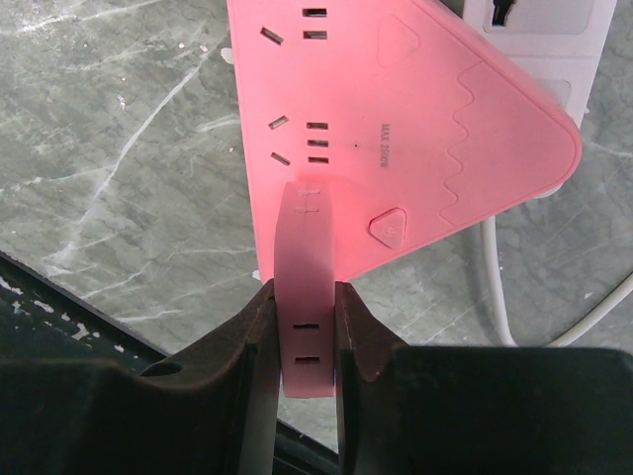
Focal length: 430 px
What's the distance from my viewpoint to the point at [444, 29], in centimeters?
About 12.5 centimeters.
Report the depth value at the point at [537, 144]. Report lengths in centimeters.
About 13.6 centimeters.
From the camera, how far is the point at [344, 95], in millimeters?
About 141 millimeters.
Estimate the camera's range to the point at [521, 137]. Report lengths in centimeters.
About 13.5 centimeters.
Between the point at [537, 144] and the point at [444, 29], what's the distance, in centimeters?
About 4.7 centimeters.
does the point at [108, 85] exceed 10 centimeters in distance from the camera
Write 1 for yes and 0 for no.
1
